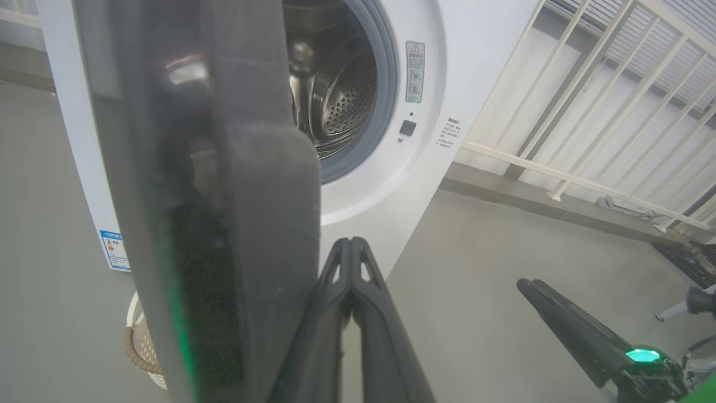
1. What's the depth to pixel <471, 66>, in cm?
approx. 37.5 cm
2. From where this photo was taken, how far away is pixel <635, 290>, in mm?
approx. 1152 mm
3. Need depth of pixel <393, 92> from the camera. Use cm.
approx. 40.2 cm
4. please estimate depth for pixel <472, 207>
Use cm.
approx. 128.9 cm
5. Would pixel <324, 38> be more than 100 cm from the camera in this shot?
no
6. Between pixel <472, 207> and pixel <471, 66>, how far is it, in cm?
approx. 101.5 cm
